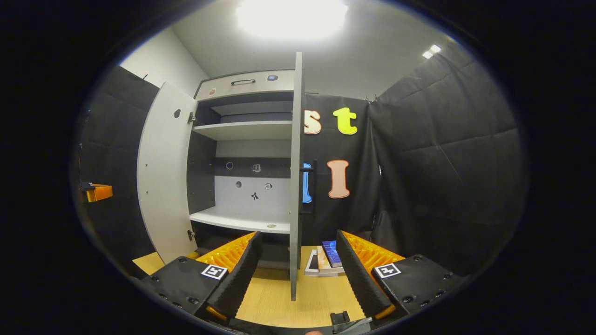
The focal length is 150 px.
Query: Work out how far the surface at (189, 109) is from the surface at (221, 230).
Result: 70.9 centimetres
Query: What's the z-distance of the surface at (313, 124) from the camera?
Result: 111.8 centimetres
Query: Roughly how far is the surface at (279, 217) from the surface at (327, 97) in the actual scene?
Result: 115.1 centimetres
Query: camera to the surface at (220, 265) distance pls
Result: 7.6 centimetres
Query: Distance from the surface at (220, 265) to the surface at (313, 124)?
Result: 116.3 centimetres
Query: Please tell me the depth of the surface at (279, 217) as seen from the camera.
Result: 67.1 centimetres
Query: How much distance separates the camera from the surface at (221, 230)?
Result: 67.6 centimetres
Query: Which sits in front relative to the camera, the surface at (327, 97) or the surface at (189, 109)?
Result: the surface at (189, 109)
